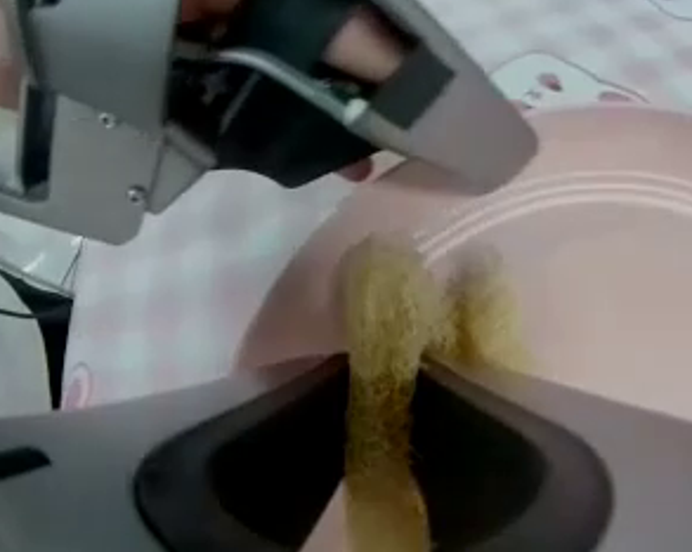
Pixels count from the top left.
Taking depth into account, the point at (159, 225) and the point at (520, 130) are 195 millimetres apart.
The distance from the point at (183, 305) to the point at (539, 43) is 245 millimetres.
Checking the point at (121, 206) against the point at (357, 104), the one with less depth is the point at (357, 104).
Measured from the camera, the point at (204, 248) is 180 millimetres away.
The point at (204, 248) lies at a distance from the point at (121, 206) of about 72 millimetres.
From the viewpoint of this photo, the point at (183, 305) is 172 millimetres away.
